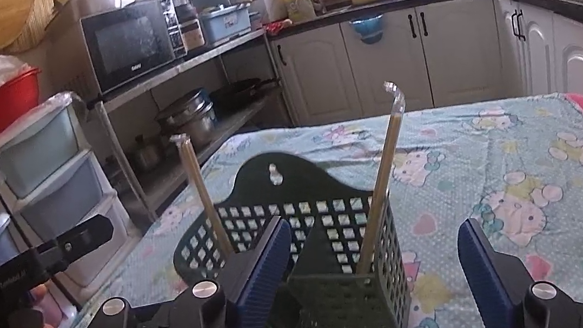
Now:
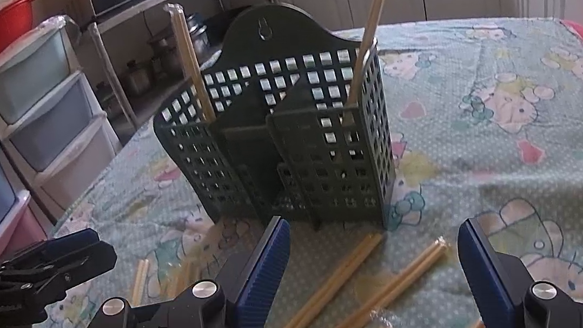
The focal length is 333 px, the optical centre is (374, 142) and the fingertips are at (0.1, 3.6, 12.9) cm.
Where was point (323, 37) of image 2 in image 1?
[335, 185]
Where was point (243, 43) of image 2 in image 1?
[254, 185]
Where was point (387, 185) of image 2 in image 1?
[402, 313]
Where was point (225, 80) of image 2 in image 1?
[239, 215]
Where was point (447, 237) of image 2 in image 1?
out of view
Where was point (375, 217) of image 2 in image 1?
out of view
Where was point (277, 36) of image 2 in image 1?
[288, 182]
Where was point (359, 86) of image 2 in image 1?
[373, 242]
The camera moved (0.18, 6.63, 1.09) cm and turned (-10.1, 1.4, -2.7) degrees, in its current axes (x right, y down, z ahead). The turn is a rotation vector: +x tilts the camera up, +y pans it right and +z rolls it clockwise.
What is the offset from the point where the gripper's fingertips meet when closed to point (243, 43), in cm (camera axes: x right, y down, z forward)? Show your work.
In image 1: (254, 185)
Lens distortion: too large to triangulate
Depth ≈ 25.1 cm
Right of the camera ≈ -10.8 cm
Down from the camera ≈ -8.1 cm
From the fingertips = (right, down, depth) − fingertips = (-10.8, -8.1, 25.1) − (0.1, 3.6, 12.9) = (-10.9, -11.7, 12.2) cm
Would the fingertips close on that exact spot? no
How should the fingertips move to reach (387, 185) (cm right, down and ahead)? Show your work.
In image 1: (402, 313)
Lens distortion: too large to triangulate
Depth ≈ 26.0 cm
Right of the camera = (x − centre x) × depth / focal length = (387 − 374) × 26.0 / 333 = 1.0 cm
Down from the camera = (y − centre y) × depth / focal length = (185 − 142) × 26.0 / 333 = 3.4 cm
From the fingertips = (right, down, depth) − fingertips = (1.0, 3.4, 26.0) − (0.1, 3.6, 12.9) = (0.9, -0.2, 13.1) cm
Would the fingertips close on that exact spot? no
